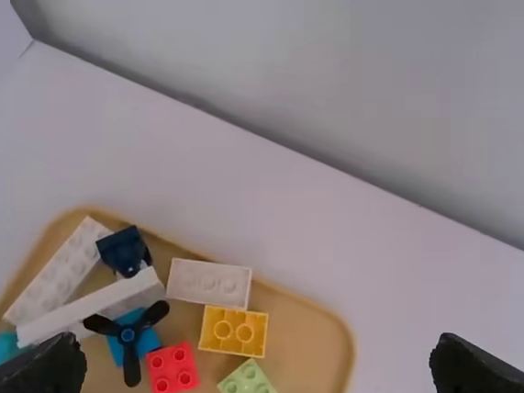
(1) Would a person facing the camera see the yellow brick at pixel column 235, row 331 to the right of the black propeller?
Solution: no
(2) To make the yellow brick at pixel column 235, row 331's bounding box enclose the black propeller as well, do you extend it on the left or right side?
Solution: left
